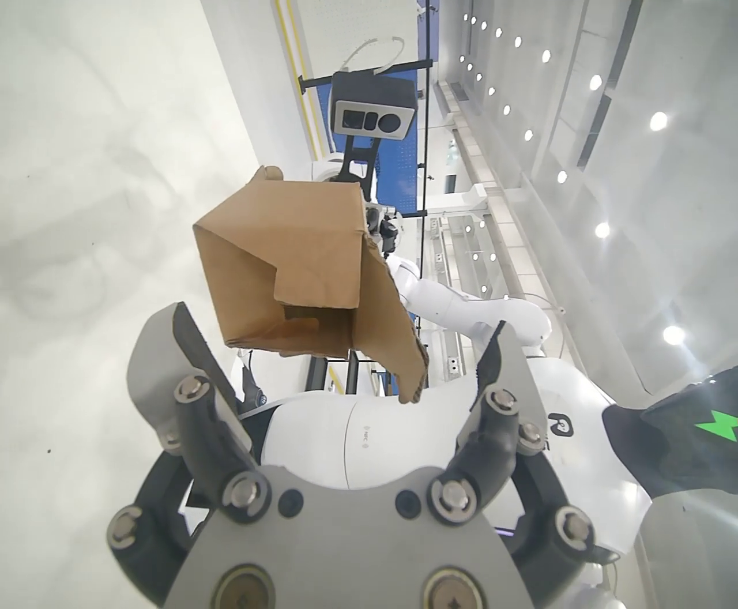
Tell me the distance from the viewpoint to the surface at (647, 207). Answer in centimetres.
The surface at (647, 207) sits about 319.1 cm away.
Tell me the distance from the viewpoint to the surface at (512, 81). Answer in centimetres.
That's 522.4 cm.
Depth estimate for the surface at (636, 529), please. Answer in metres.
Roughly 0.326 m.
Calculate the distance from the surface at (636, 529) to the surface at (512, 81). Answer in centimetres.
I'd say 747.9 cm.
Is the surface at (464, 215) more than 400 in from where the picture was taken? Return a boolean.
False
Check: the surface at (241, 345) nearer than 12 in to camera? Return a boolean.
True
